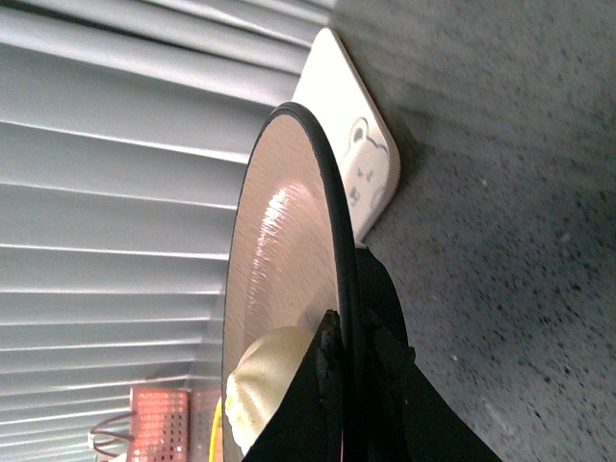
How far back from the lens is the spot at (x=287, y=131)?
16.4 cm.

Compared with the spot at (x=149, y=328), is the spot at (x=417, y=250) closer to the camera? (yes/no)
Yes.

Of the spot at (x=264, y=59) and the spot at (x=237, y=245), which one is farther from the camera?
The spot at (x=264, y=59).

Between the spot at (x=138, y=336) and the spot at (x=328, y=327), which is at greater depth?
The spot at (x=138, y=336).

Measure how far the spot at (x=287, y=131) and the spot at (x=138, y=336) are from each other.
101.3 cm.

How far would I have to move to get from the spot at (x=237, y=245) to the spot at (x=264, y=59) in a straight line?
33.4 cm.

